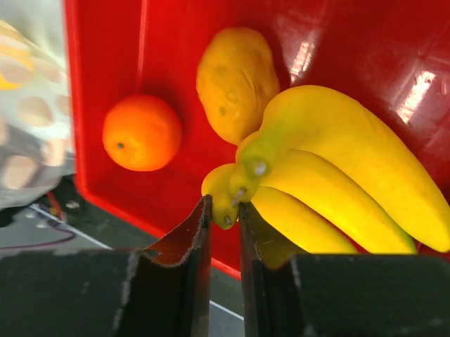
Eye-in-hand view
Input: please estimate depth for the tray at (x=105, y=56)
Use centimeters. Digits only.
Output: 25.2
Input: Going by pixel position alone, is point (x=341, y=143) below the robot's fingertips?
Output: no
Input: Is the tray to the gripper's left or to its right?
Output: left
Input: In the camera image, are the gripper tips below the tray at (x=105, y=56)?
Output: yes
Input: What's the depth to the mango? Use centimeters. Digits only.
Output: 20.7
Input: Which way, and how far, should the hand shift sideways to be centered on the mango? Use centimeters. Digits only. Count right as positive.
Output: 0.8
